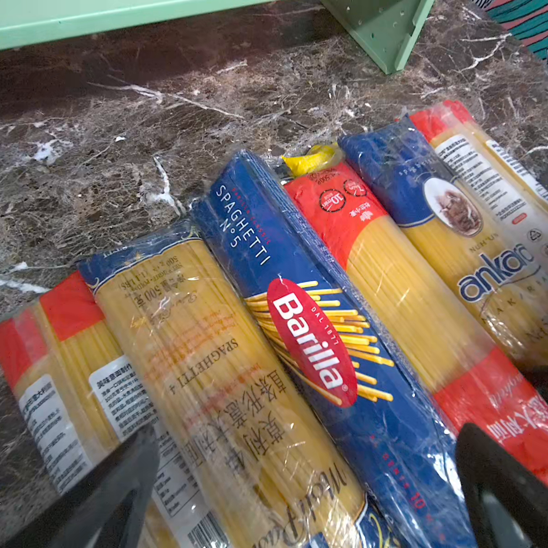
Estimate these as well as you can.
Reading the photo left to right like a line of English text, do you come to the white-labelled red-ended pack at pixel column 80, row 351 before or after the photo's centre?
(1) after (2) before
(2) before

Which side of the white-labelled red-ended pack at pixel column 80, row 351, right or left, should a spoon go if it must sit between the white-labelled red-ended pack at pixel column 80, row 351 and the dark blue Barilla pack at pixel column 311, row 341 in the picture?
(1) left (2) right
(2) right

